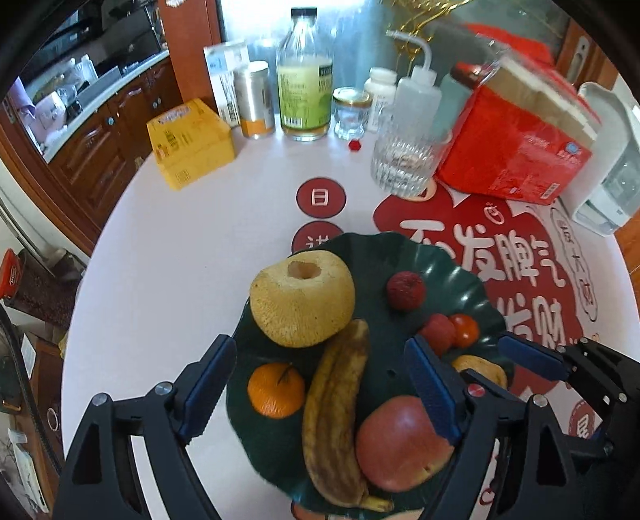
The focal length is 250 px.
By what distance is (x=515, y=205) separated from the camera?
298mm

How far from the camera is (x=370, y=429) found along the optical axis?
0.418ft

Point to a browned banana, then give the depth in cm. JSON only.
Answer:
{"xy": [334, 423], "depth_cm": 13.4}

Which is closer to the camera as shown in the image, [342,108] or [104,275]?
[104,275]

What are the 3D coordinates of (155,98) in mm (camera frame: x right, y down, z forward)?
(-999, -1016, 1042)

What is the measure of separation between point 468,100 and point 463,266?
0.189 metres

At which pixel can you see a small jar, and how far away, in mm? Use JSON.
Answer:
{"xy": [351, 113], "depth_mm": 303}

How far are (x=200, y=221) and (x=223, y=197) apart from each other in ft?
0.133

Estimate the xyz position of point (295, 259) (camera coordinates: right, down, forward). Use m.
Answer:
(-0.017, 0.000, 0.171)

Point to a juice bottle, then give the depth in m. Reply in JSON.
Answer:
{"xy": [304, 79], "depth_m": 0.242}

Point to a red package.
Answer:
(517, 148)

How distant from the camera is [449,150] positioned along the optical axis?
0.850ft

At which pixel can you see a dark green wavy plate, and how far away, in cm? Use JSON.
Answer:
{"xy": [440, 265], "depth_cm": 21.1}

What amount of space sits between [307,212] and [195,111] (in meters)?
0.265

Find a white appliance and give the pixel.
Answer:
[610,180]

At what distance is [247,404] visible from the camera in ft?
0.495

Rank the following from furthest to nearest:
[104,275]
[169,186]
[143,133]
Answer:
[143,133]
[169,186]
[104,275]

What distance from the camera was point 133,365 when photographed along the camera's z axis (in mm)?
175

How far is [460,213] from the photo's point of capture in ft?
0.908

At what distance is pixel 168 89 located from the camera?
44.53 inches

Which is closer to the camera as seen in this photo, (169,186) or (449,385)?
(449,385)

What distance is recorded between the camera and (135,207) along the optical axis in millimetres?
271

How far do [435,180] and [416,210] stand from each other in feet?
0.243
